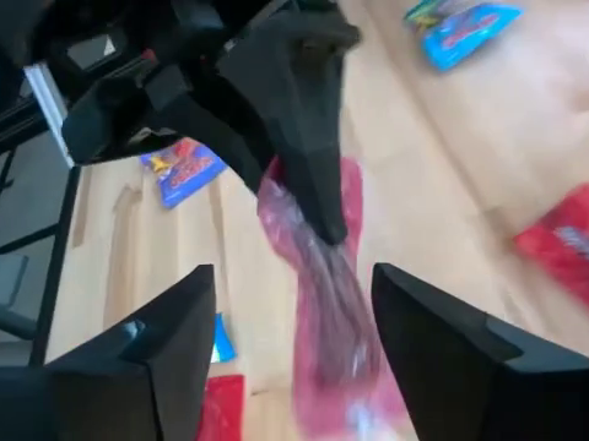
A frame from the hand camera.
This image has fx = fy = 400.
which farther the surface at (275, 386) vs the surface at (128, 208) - The surface at (128, 208)
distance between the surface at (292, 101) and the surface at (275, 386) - 19.3 cm
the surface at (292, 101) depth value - 13.0 cm
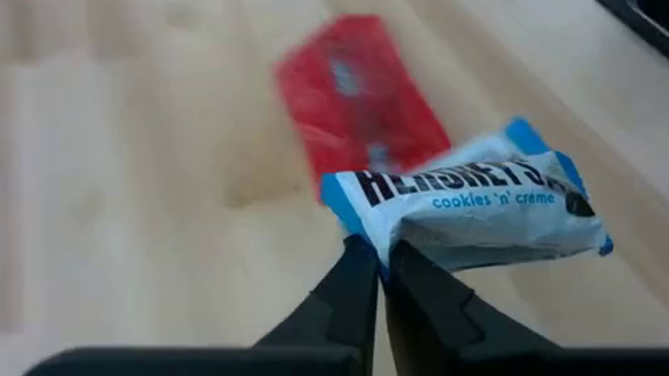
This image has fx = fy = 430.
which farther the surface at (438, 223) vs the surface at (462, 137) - The surface at (462, 137)
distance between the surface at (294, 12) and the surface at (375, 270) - 20.4 cm
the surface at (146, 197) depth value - 19.0 cm
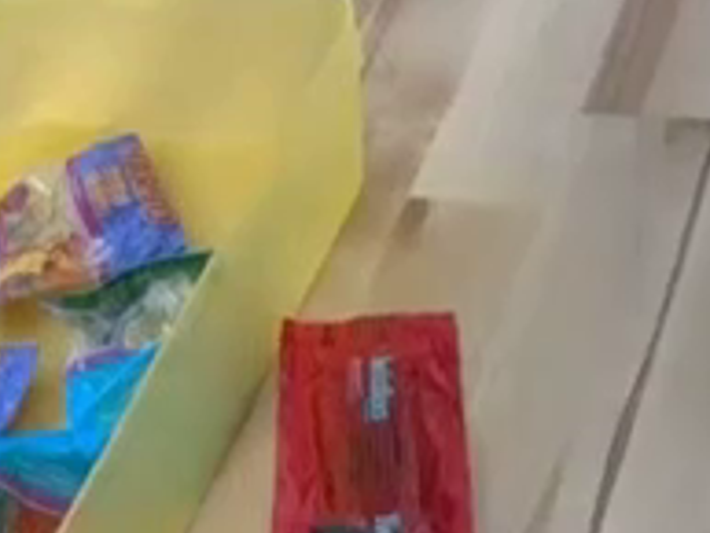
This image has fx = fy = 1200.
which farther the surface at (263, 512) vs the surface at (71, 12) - The surface at (71, 12)
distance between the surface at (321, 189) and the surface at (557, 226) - 7.3 cm
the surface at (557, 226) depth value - 39.8 cm
